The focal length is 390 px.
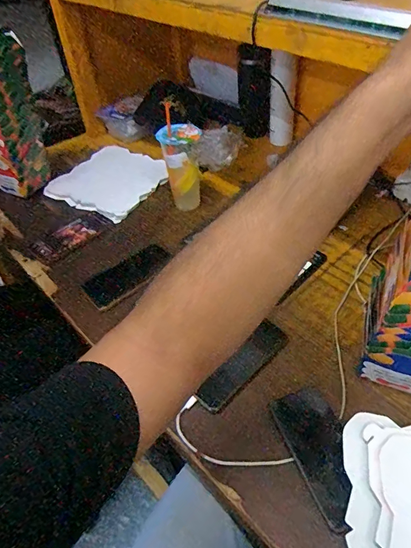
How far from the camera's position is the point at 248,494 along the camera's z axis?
48.2 cm

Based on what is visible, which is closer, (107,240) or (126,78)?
(107,240)

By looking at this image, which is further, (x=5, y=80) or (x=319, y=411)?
(x=5, y=80)

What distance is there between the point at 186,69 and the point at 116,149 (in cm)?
45.9

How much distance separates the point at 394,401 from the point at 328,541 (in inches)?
7.90

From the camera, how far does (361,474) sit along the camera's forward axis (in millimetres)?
448

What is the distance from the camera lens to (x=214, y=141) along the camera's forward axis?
1025mm

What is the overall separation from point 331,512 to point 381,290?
0.849 feet

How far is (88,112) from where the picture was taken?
116.2 centimetres

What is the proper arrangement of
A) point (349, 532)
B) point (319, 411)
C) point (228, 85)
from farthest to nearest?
point (228, 85)
point (319, 411)
point (349, 532)

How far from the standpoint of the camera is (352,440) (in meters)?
0.466

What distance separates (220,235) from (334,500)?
0.348 m

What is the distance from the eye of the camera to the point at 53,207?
37.10 inches

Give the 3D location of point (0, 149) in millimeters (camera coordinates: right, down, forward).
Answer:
(-441, -273, 873)

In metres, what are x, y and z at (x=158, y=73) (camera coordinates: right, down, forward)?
(-0.147, -0.646, 1.238)

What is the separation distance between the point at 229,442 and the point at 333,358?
200 mm

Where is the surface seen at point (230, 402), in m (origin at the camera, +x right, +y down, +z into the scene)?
(0.037, 0.178, 0.552)

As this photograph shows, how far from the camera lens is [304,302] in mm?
677

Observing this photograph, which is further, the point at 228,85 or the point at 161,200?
the point at 228,85

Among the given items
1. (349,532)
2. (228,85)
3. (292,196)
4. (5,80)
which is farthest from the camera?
(228,85)

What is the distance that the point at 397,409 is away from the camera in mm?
529

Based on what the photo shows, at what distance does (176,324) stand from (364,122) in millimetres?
204

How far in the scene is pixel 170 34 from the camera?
1.183 m
